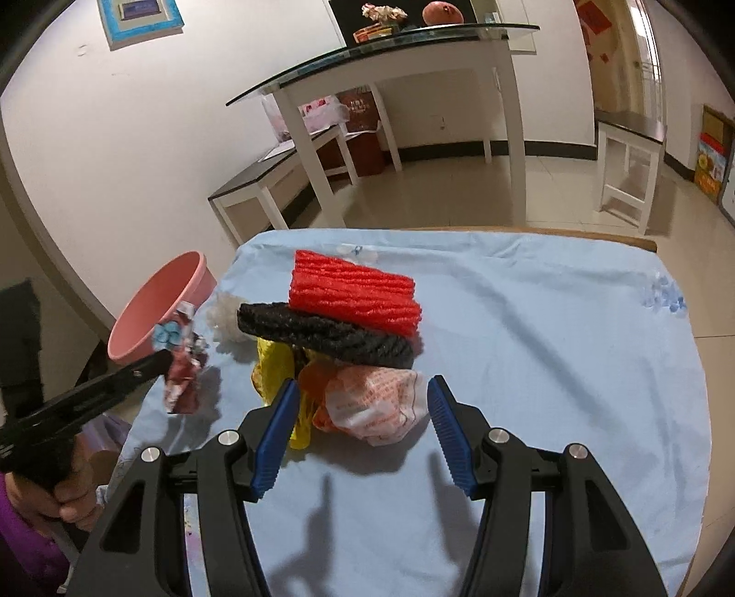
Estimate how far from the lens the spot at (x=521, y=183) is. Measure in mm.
649 millimeters
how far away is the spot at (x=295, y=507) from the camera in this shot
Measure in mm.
141 millimeters
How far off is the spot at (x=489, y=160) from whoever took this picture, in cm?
147.8 centimeters
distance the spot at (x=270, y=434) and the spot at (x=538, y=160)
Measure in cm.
197.8 centimeters
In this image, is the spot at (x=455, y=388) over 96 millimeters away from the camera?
yes
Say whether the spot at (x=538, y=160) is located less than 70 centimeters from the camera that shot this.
no
